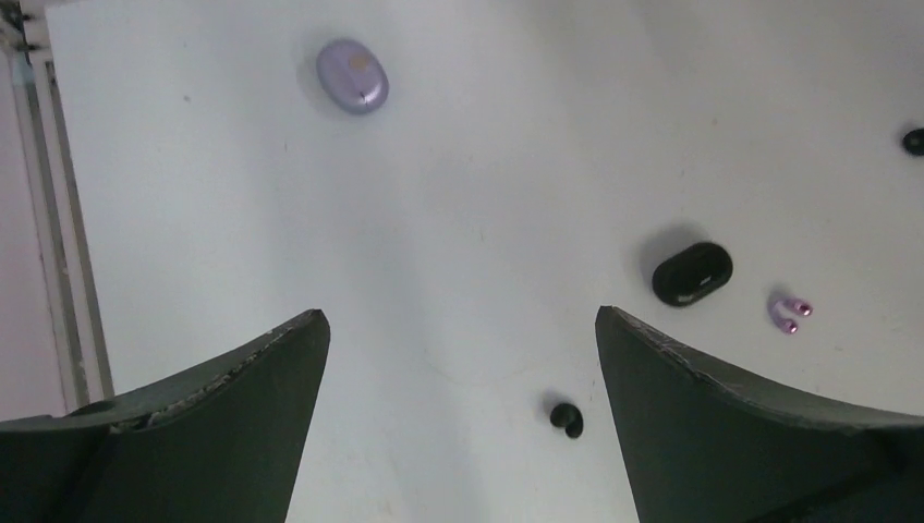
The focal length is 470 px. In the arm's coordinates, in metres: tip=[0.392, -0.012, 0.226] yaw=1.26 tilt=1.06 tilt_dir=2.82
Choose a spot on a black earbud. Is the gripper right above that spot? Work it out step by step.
Black earbud: pixel (566, 418)
Where the gripper would land: (456, 341)
Offset right in the picture ≈ 0.082 m
Offset up in the picture ≈ -0.058 m
Picture right, in the arm's axes = (cos(yaw), sin(yaw)) = (cos(1.26), sin(1.26)) = (0.306, 0.952)
Picture up, in the arm's axes = (-sin(yaw), cos(yaw)) = (-0.952, 0.306)
Move = offset right × picture right + offset up × picture up = 0.082 × (0.306, 0.952) + (-0.058) × (-0.952, 0.306) = (0.080, 0.060) m
New position = tip + move = (0.392, -0.012) + (0.080, 0.060) = (0.472, 0.048) m
Length of the move = √(0.080² + 0.060²) = 0.100 m
Lined up (within 0.02 m)? 0.100 ≥ 0.02, so no
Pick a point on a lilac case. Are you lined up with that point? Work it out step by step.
Lilac case: pixel (351, 73)
Where the gripper would land: (456, 341)
Offset right in the picture ≈ -0.082 m
Offset up in the picture ≈ 0.208 m
Picture right, in the arm's axes = (cos(yaw), sin(yaw)) = (cos(1.26), sin(1.26)) = (0.306, 0.952)
Picture up, in the arm's axes = (-sin(yaw), cos(yaw)) = (-0.952, 0.306)
Move = offset right × picture right + offset up × picture up = -0.082 × (0.306, 0.952) + 0.208 × (-0.952, 0.306) = (-0.223, -0.014) m
New position = tip + move = (0.392, -0.012) + (-0.223, -0.014) = (0.169, -0.026) m
Length of the move = √((-0.223)² + (-0.014)²) = 0.223 m
Lined up (within 0.02 m)? 0.223 ≥ 0.02, so no
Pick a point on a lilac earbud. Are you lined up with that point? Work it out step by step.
Lilac earbud: pixel (797, 305)
Where the gripper would land: (456, 341)
Offset right in the picture ≈ 0.271 m
Offset up in the picture ≈ 0.026 m
Picture right, in the arm's axes = (cos(yaw), sin(yaw)) = (cos(1.26), sin(1.26)) = (0.306, 0.952)
Picture up, in the arm's axes = (-sin(yaw), cos(yaw)) = (-0.952, 0.306)
Move = offset right × picture right + offset up × picture up = 0.271 × (0.306, 0.952) + 0.026 × (-0.952, 0.306) = (0.058, 0.266) m
New position = tip + move = (0.392, -0.012) + (0.058, 0.266) = (0.450, 0.254) m
Length of the move = √(0.058² + 0.266²) = 0.272 m
Lined up (within 0.02 m)? 0.272 ≥ 0.02, so no
